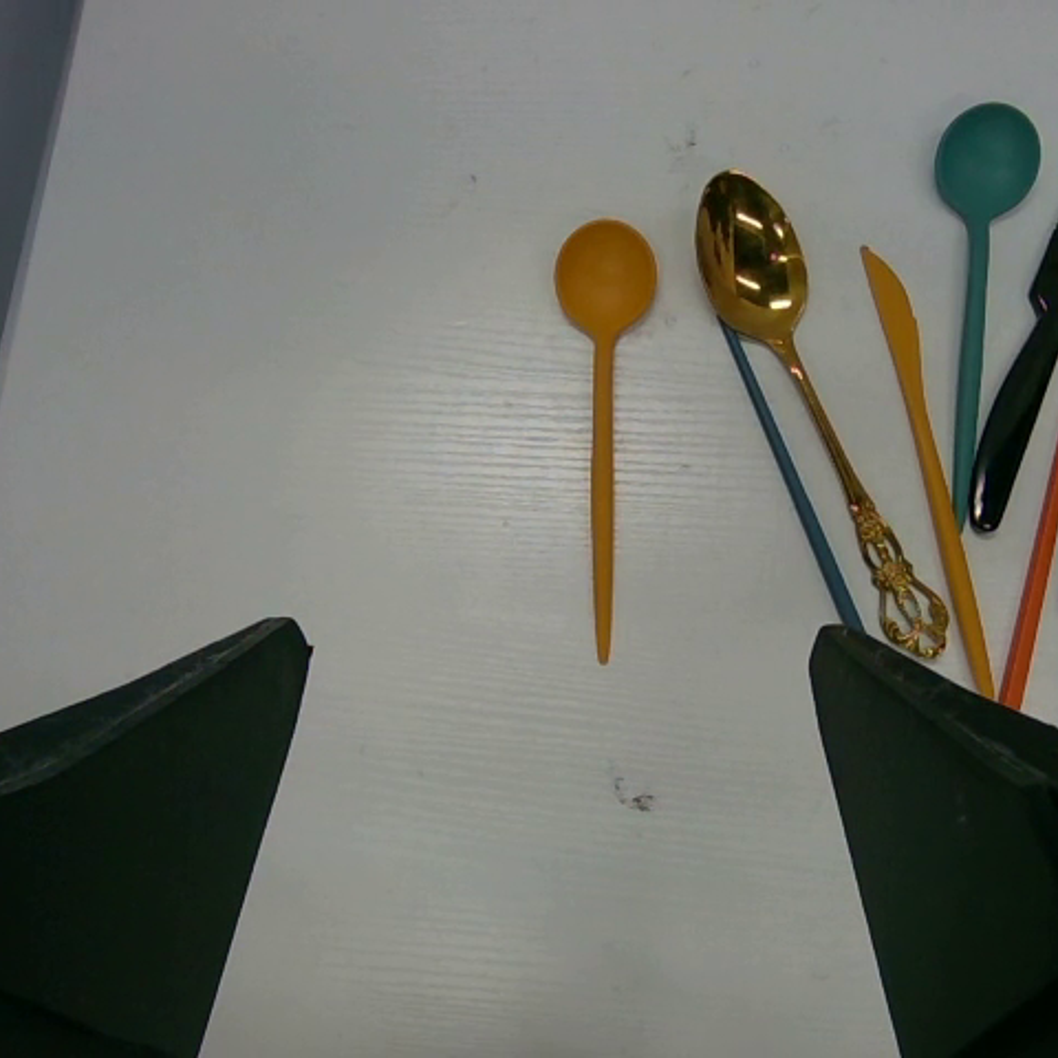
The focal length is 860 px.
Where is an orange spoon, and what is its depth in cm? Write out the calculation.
Location: (602, 419)
Edges: (607, 219), (607, 662)
Span in the image = 662 − 219 = 443 px
Physical span ≈ 17.6 cm
Distance = focal length × physical span ÷ span in the image = 860 × 17.6 ÷ 443 = 34.2 cm
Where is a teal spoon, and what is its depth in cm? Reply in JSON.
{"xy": [977, 243], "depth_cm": 34.9}
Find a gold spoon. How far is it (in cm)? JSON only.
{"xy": [774, 287], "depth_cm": 33.5}
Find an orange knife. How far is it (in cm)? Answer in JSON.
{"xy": [922, 441], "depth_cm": 33.8}
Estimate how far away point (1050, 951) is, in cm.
7.3
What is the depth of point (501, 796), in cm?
32.5
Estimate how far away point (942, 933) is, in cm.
9.6
